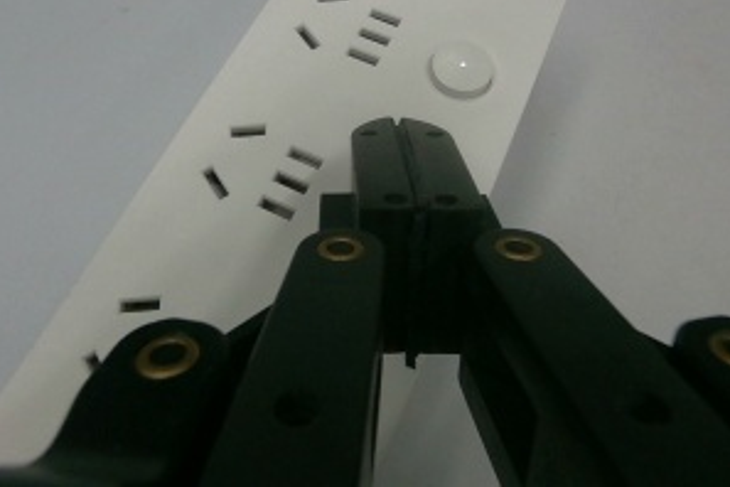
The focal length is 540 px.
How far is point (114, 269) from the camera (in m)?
0.107
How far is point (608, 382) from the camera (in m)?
0.055
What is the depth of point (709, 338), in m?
0.063
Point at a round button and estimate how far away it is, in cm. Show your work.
Position in the image: (460, 70)
Edge pixels: (428, 70), (495, 70)
Apparent size = 495 - 428 = 67 px
Physical size ≈ 1.6 cm
Depth = focal length · physical size / apparent size = 540 · 1.6 / 67 = 12.9 cm
